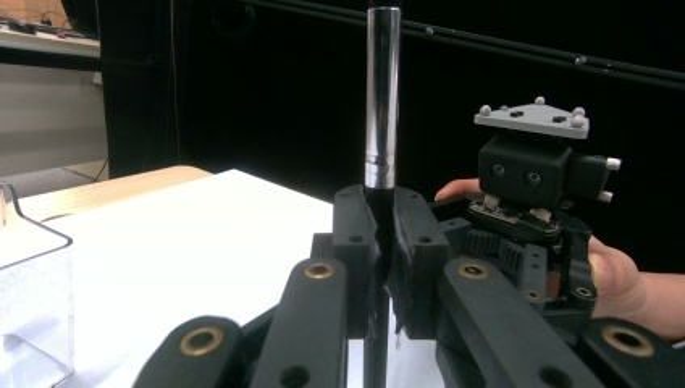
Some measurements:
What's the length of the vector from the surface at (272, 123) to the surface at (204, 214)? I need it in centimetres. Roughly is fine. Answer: approximately 95 cm
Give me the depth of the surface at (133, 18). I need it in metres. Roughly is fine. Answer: approximately 1.10 m
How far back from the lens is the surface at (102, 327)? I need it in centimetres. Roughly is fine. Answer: approximately 23 cm
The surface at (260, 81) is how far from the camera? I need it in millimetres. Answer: approximately 1291 mm
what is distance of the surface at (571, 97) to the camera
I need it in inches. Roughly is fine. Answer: approximately 37 in
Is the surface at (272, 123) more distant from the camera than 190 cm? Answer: no
